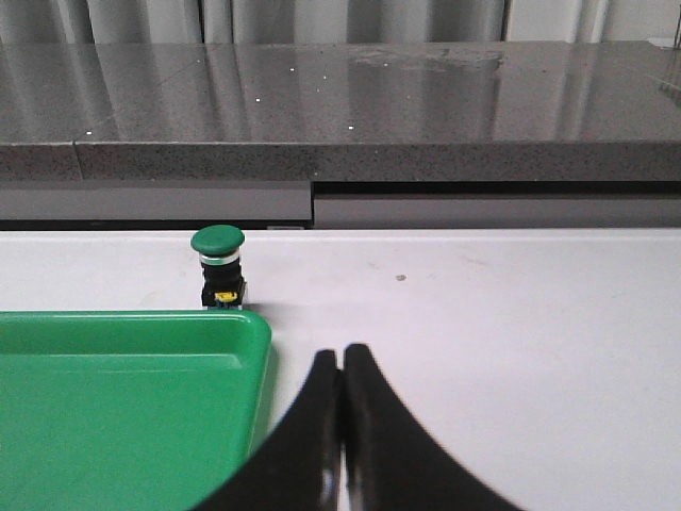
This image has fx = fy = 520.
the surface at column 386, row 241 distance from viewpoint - 54cm
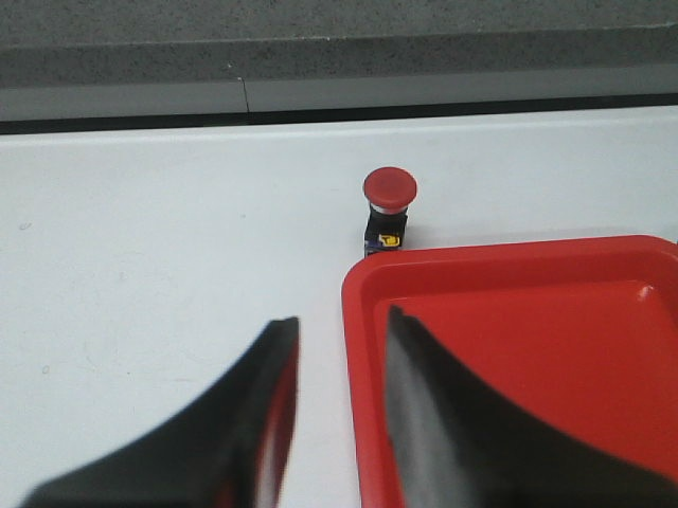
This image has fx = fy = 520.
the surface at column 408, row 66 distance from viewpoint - 47cm
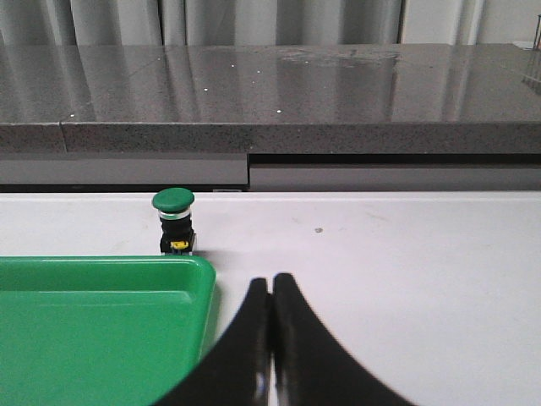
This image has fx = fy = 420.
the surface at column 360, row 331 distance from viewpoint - 34cm
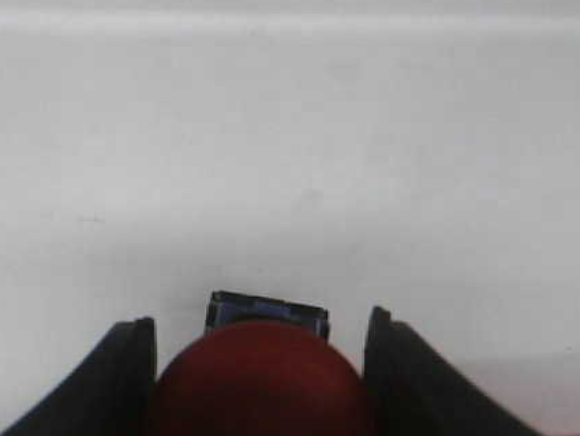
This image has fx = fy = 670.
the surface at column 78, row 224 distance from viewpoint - 24cm
